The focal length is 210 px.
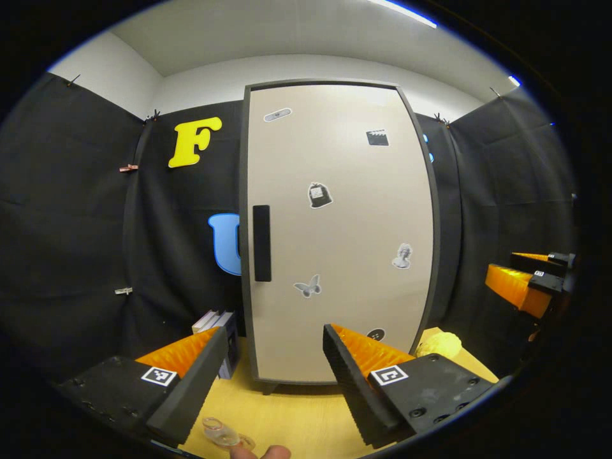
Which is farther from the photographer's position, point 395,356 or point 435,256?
point 435,256

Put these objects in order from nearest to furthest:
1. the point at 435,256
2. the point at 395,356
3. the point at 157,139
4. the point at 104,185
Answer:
the point at 395,356, the point at 435,256, the point at 104,185, the point at 157,139

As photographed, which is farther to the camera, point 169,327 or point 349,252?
point 169,327

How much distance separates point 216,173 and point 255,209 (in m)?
0.631

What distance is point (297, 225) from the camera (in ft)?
1.217

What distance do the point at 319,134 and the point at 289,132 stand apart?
0.200 ft

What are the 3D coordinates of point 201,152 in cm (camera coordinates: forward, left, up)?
(82.6, 49.2, 43.4)

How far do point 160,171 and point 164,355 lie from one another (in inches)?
41.83

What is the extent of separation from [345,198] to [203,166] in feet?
2.507

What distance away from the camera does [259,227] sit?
1.142ft

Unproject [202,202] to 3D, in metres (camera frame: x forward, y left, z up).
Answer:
(0.818, 0.458, 0.141)

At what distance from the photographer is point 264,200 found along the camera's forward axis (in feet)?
1.226

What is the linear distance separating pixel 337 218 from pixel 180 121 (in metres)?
1.075

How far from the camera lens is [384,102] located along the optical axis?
0.361 m

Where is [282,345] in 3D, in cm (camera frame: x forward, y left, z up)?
(37.2, 4.1, -28.5)

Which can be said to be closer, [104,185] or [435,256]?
[435,256]

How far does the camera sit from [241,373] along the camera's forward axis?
0.510 metres

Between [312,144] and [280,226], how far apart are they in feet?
0.637

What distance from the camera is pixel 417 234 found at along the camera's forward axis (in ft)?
1.181

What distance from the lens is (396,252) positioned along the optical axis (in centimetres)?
36.3

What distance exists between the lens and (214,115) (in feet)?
2.759

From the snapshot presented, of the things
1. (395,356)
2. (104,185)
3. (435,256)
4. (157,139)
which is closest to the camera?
(395,356)

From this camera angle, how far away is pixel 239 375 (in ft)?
1.621
